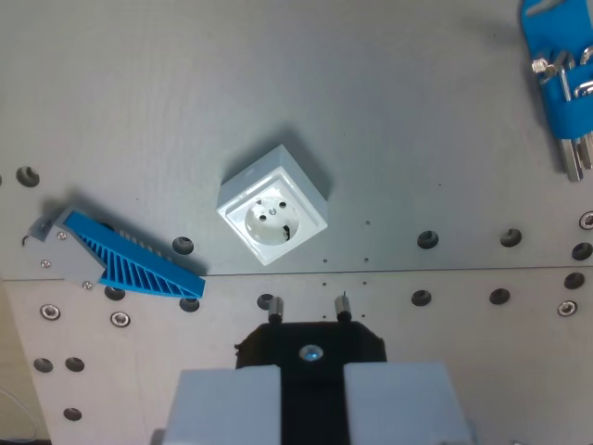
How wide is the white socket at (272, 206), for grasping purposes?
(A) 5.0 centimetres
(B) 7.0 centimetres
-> B
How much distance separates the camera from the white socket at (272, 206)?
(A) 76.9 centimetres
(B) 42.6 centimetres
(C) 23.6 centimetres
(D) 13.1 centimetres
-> B
